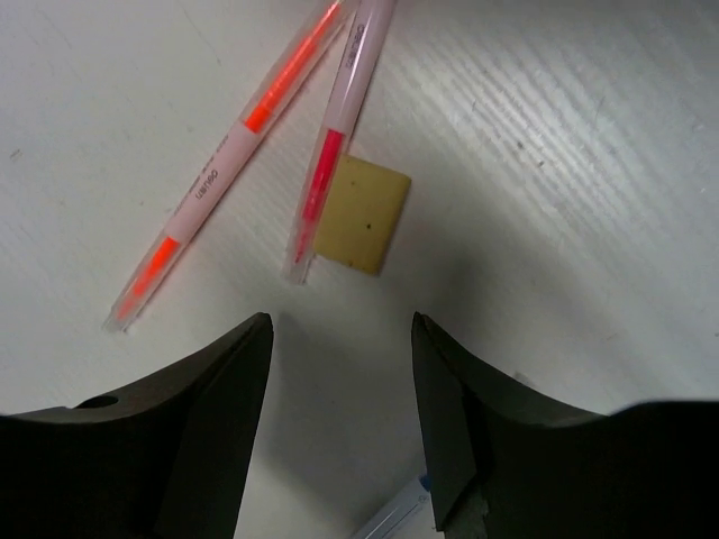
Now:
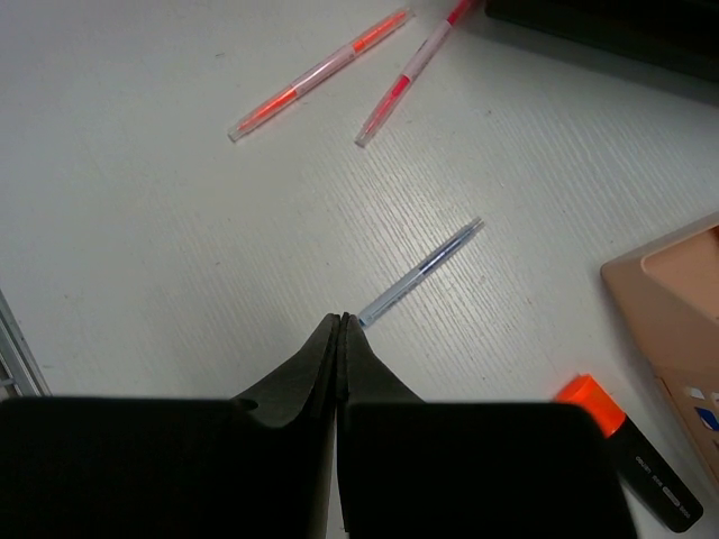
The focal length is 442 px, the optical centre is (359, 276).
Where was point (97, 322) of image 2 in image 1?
out of view
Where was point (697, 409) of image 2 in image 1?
out of view
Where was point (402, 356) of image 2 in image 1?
out of view
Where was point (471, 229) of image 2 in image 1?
hidden
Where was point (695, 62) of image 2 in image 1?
out of view
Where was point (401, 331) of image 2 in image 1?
out of view
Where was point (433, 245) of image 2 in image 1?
hidden
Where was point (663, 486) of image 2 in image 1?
out of view
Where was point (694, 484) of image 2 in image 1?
out of view
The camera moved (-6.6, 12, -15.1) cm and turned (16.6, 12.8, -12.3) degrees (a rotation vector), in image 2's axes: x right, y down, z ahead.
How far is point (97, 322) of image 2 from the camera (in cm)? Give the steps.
Match in image 1: out of view, so can't triangulate
Depth by eye ≈ 28.4 cm
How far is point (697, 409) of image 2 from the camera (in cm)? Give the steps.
Match in image 1: out of view, so can't triangulate
Depth by eye ≈ 25.1 cm
